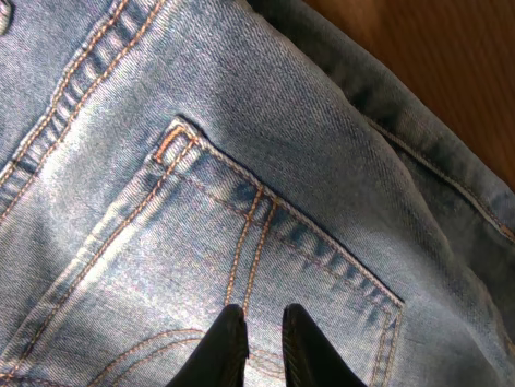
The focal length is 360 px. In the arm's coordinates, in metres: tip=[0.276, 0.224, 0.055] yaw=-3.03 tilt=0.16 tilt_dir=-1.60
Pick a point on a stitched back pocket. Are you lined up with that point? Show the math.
Stitched back pocket: pixel (239, 241)
Where the gripper would land: (260, 272)
Gap right in the picture ≈ -0.007 m
Gap up in the picture ≈ 0.013 m
Picture right, in the arm's axes = (cos(yaw), sin(yaw)) = (cos(-3.03), sin(-3.03)) = (-0.994, -0.111)
Picture up, in the arm's axes = (-sin(yaw), cos(yaw)) = (0.111, -0.994)
Move = gap right × picture right + gap up × picture up = -0.007 × (-0.994, -0.111) + 0.013 × (0.111, -0.994) = (0.008, -0.012) m
New position = tip + move = (0.276, 0.224) + (0.008, -0.012) = (0.284, 0.212) m
Distance to move = √(0.008² + (-0.012)²) = 0.014 m
Lined up (within 0.02 m)? 0.014 < 0.02, so yes
